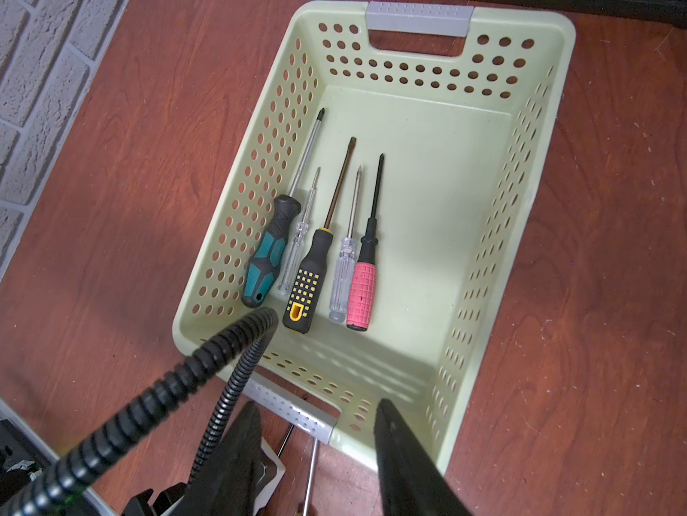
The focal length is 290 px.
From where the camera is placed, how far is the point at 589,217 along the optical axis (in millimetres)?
250

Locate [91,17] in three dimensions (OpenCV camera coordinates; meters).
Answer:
(-0.441, -0.391, 0.468)

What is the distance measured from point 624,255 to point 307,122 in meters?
0.299

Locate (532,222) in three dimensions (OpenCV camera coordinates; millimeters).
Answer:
(160, -29, 258)

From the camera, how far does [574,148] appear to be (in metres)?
0.262

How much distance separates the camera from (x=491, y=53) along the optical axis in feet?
0.753

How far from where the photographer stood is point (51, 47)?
1.435 feet

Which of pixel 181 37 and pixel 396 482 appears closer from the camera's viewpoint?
pixel 396 482

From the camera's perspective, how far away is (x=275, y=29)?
35.9 cm

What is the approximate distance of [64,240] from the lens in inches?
14.75

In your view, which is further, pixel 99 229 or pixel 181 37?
pixel 181 37

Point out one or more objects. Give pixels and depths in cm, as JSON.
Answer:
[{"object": "pale green bin", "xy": [435, 179], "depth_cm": 27.8}]

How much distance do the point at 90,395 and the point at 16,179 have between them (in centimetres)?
39.0

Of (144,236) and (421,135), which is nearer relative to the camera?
(421,135)

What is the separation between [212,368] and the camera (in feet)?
0.258

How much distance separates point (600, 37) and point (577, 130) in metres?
0.085

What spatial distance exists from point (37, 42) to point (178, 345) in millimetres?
566

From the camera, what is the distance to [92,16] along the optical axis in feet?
1.544
